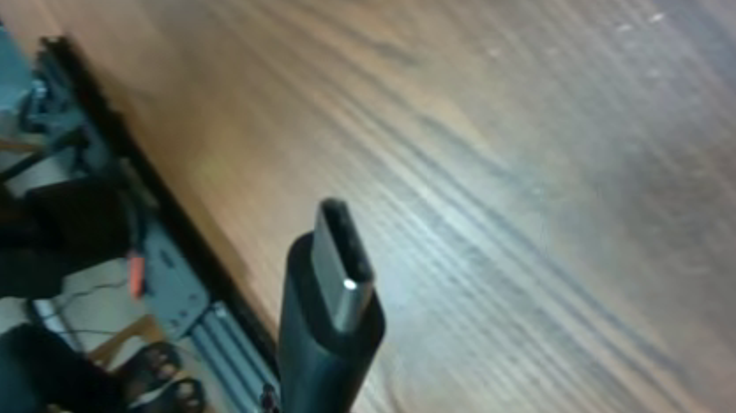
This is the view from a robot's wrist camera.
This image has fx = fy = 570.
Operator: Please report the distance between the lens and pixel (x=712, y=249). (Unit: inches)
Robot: about 9.2in
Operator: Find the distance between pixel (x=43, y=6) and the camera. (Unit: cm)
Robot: about 45.2cm
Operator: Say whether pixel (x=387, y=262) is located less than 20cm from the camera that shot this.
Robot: no
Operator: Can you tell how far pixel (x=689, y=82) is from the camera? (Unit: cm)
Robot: about 22.5cm
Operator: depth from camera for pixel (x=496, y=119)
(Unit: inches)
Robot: about 10.5in
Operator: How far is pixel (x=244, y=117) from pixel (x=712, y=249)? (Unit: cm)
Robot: about 25.2cm
